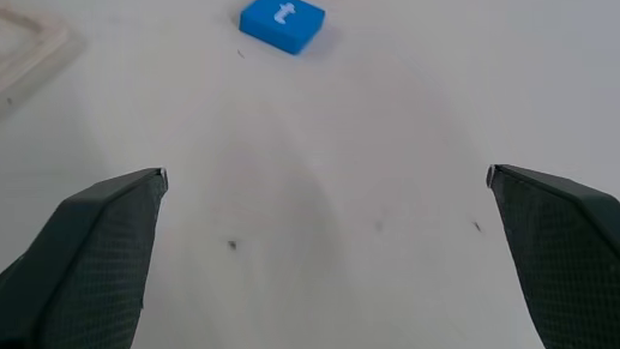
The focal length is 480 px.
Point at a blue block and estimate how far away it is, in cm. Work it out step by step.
Position in the image: (277, 18)
Edges: (249, 5), (314, 35)
Size in pixels = √((314 − 249)² + (35 − 5)²) = 72 px
True size ≈ 3.7 cm
Distance = focal length × true size ÷ size in pixels = 480 × 3.7 ÷ 72 = 24.7 cm
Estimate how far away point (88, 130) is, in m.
0.18
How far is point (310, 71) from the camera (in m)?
0.23
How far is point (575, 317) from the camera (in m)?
0.07
